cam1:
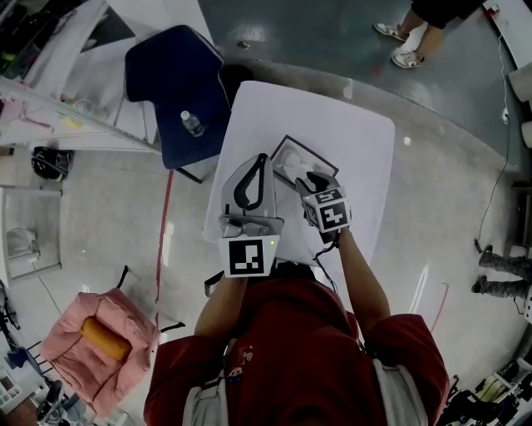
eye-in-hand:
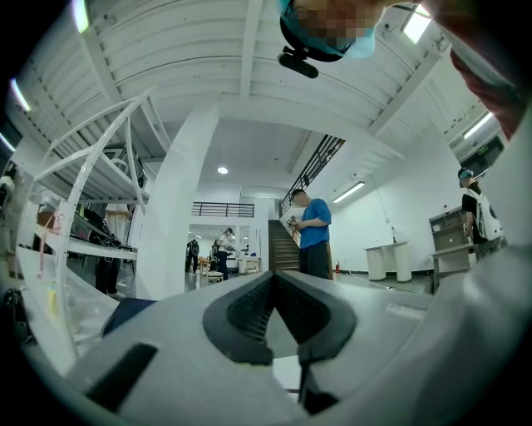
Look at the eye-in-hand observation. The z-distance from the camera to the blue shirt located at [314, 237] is 129 cm.
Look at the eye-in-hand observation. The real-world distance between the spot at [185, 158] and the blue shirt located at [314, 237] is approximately 138 cm.
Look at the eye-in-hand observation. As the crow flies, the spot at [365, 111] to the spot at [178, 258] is 275 cm.
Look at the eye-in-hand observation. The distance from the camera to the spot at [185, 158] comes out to 77 cm.
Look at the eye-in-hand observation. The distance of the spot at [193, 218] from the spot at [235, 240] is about 238 cm.
